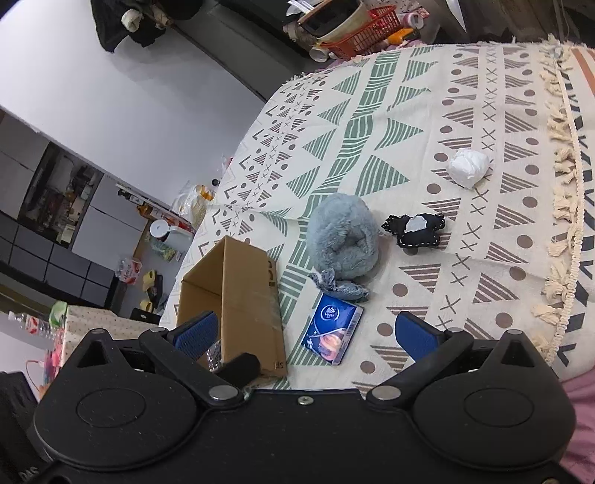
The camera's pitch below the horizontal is 41 deg.
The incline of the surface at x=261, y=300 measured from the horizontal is 88 deg.
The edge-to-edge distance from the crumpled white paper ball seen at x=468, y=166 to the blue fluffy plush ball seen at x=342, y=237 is 101 millimeters.
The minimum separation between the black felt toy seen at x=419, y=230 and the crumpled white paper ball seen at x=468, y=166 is 46 millimeters.
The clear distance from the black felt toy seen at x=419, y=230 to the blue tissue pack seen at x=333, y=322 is 76 millimeters.
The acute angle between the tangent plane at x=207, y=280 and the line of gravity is 9 deg.
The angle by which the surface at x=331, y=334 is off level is 8 deg.
